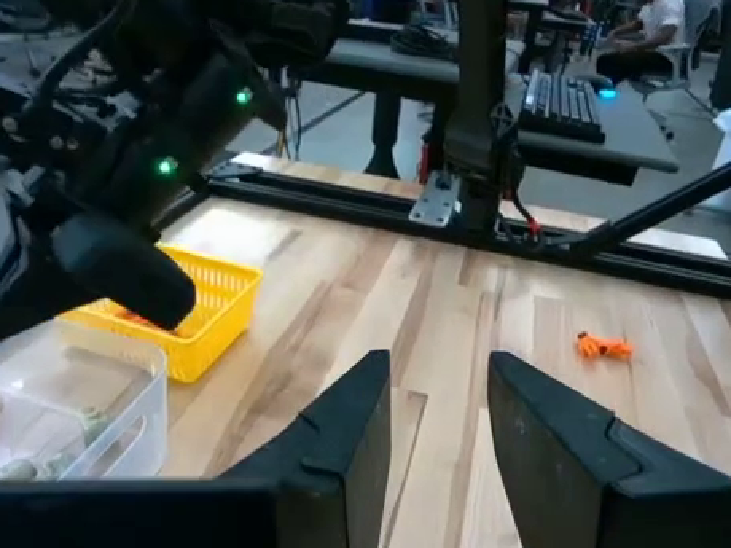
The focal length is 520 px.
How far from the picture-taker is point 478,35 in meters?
0.50

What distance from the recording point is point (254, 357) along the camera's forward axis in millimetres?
457

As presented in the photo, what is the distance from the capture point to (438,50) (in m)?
1.00

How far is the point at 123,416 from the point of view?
0.29 meters

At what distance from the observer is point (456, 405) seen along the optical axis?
42.3 centimetres

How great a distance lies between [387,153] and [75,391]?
2.55 metres

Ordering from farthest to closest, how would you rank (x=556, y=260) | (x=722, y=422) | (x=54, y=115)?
(x=556, y=260), (x=722, y=422), (x=54, y=115)

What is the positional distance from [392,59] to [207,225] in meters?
0.52

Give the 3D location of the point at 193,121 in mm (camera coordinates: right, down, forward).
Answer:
(-90, -80, 279)

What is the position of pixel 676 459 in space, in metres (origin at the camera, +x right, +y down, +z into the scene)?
(0.039, 0.023, 0.061)

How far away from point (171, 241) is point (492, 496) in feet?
1.49

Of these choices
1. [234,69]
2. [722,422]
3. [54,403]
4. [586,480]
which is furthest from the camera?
[722,422]

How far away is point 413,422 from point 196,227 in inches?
15.36

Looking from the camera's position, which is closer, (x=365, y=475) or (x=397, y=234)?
(x=365, y=475)

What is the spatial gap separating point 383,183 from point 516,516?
723 millimetres

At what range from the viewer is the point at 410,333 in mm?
502

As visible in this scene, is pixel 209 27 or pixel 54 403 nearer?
pixel 209 27

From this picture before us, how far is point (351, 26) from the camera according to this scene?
1095 millimetres

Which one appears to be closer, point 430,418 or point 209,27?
point 209,27

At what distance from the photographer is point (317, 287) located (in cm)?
55.6

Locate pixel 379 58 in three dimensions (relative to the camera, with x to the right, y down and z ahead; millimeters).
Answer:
(28, -403, 969)

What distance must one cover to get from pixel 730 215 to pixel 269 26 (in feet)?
11.56

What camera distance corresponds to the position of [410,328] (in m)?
0.51
